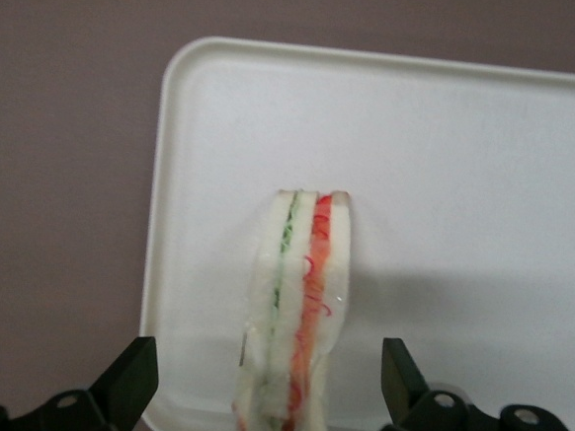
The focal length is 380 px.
Query: What depth does the camera see the surface at (75, 255) at? Tell me briefly.
Result: Around 26.8 centimeters.
Query: Give the depth of the surface at (217, 265) relative to the camera. Tell me briefly.
Result: That's 25.9 centimeters.
Query: What's the spatial distance between the surface at (75, 255) and the surface at (447, 140)? Tell me briefly.
Result: Somewhere around 26.2 centimeters.
Query: I need to know if the surface at (421, 80) is closer than 59 centimeters to the camera.
Result: yes
